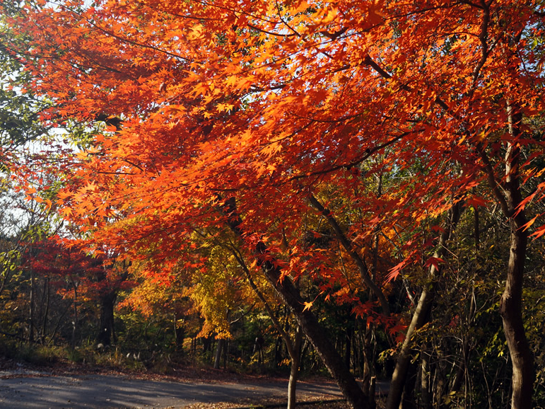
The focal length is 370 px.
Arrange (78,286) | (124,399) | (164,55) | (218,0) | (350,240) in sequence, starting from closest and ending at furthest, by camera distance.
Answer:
(218,0) < (164,55) < (350,240) < (124,399) < (78,286)

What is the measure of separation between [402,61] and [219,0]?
1.91 metres

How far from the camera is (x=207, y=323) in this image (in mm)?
14282

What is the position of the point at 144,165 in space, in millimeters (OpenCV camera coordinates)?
(-1689, -509, 4901)

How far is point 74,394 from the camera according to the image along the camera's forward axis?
32.0ft

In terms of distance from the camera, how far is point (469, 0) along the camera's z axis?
10.4 ft

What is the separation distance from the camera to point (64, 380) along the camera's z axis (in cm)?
1133

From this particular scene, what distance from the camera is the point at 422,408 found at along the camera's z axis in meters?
7.14

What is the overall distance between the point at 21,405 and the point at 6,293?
9843 millimetres

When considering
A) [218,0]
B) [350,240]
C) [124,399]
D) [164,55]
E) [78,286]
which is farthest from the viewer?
[78,286]

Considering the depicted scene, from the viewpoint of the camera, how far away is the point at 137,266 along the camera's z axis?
582 inches

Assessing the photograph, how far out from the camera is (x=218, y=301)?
40.5 ft

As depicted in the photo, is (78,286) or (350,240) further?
(78,286)

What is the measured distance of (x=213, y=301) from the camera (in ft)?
40.3

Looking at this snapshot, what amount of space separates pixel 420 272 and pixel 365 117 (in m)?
3.07

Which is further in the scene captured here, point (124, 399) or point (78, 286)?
point (78, 286)

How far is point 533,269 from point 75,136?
9476 millimetres

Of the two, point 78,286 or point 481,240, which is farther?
point 78,286

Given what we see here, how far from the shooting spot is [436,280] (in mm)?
5088

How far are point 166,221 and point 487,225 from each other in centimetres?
525

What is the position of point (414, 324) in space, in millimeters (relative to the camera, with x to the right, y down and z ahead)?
(2013, 1698, 5271)

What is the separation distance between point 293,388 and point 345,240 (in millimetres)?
3563

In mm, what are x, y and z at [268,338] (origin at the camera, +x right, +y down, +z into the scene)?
(-212, 8065, 22375)
